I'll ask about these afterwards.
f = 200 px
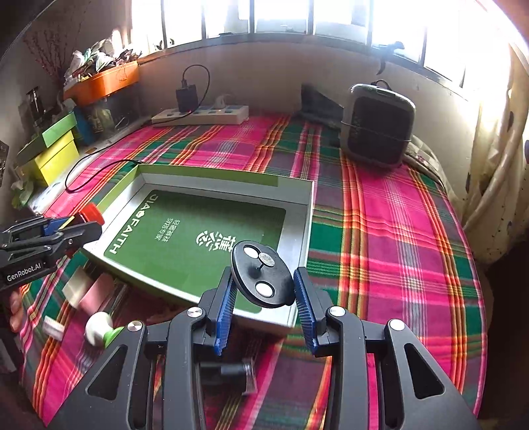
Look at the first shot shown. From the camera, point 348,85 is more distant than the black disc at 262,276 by 25.2 cm.
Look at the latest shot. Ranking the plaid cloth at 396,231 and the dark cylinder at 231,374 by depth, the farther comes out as the plaid cloth.
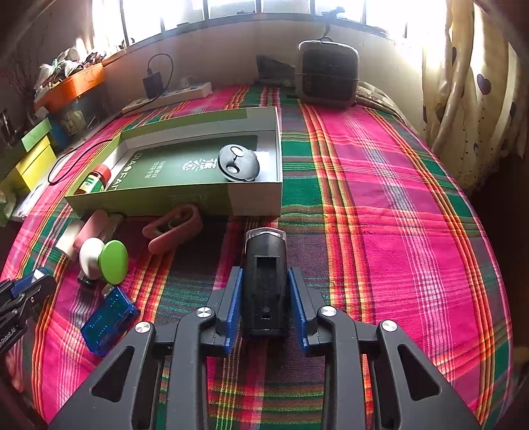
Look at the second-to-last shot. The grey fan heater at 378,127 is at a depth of 24.8 cm.
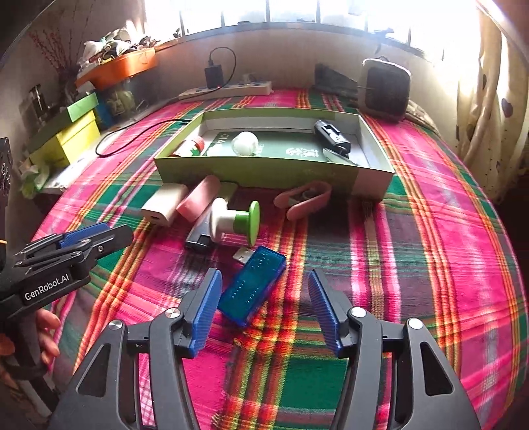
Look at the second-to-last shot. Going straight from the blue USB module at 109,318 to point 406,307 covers 20.0 cm.
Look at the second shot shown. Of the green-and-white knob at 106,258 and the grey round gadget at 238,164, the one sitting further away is the grey round gadget.
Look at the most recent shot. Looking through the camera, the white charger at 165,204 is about 16.5 cm away.
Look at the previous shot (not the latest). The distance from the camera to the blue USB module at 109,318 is 9.5 cm.
